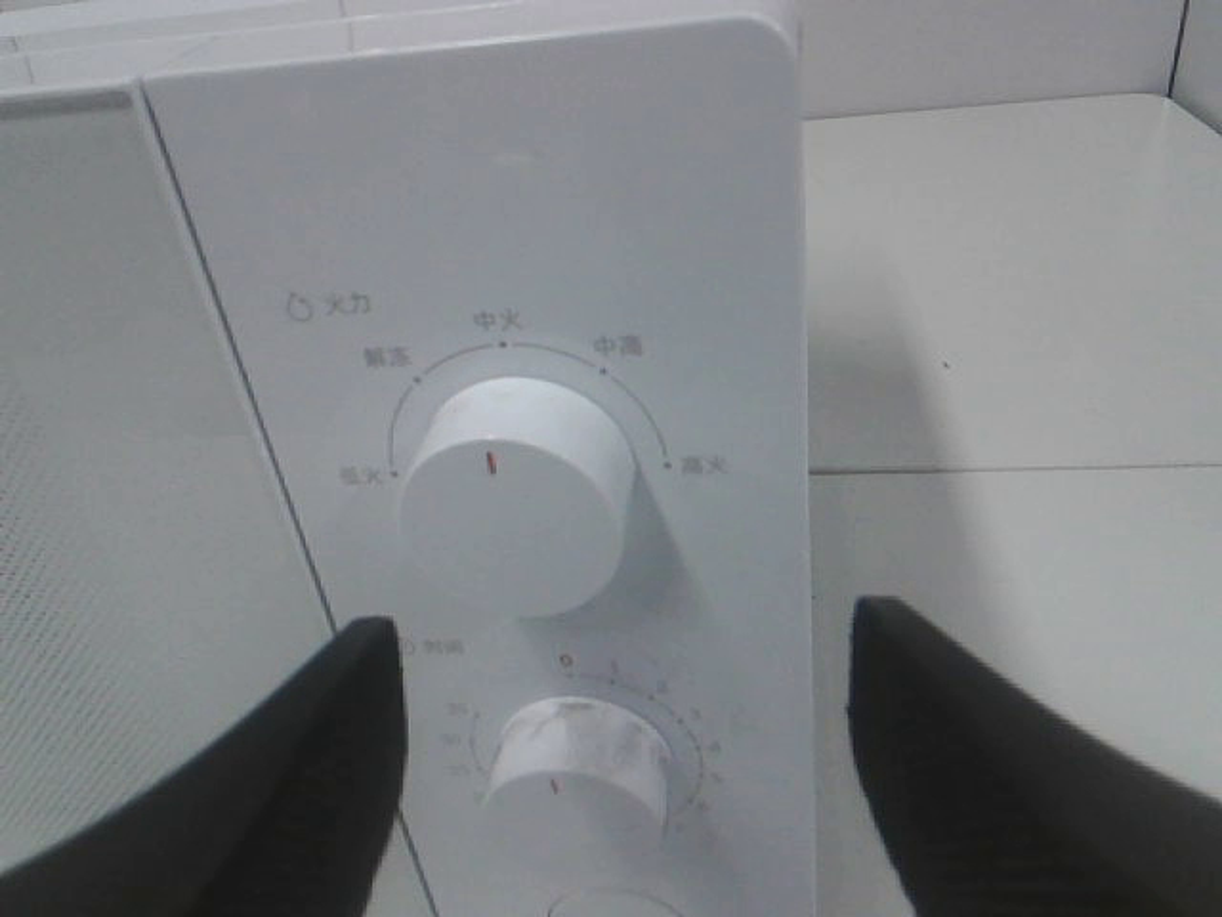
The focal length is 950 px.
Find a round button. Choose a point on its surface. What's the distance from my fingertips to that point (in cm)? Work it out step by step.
Where the fingertips would meet: pixel (614, 673), depth ≈ 12.0 cm
Round button: pixel (524, 469), depth ≈ 13.9 cm
Forward = object depth - fingertip depth = 13.9 - 12.0 = 1.9 cm
Right of the fingertips ≈ -1.3 cm
Down from the fingertips ≈ -2.5 cm
Distance = √(forward² + right² + down²) = √(1.9² + (-1.3)² + (-2.5)²) = 3.4 cm
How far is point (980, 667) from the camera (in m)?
0.098
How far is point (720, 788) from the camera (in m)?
0.197
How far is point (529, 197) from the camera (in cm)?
13.4
